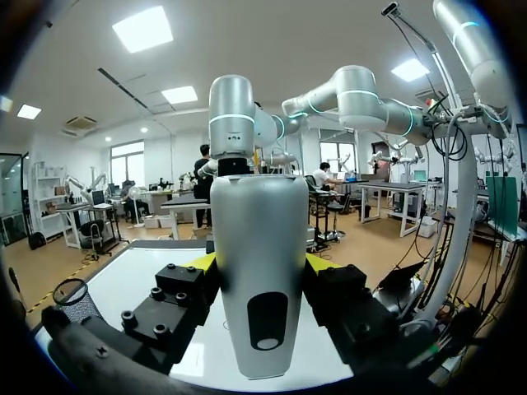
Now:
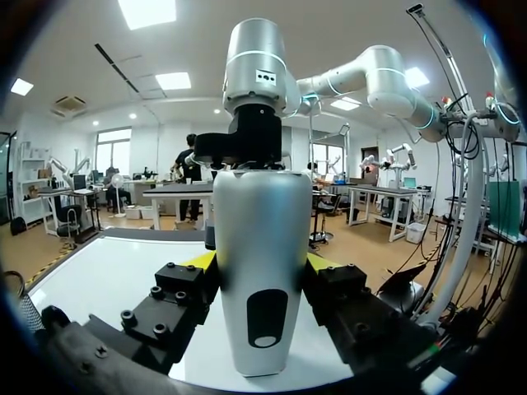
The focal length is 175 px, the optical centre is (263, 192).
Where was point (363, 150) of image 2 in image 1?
[374, 145]
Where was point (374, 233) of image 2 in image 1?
[385, 229]
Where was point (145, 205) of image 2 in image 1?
[163, 214]
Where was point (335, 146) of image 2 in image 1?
[346, 144]
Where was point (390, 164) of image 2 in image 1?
[398, 159]
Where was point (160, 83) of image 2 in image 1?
[167, 98]
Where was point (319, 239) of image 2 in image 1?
[331, 238]
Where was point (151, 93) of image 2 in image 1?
[159, 107]
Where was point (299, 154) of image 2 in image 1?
[311, 154]
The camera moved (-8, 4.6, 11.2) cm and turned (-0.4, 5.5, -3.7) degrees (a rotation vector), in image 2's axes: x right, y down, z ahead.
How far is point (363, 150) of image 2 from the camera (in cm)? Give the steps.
Match in image 1: (374, 145)
Lens distortion: too large to triangulate
Depth by eye ≈ 545.6 cm
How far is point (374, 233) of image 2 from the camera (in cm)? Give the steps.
Match in image 1: (385, 229)
Lens distortion: too large to triangulate
Depth by eye ≈ 250.0 cm
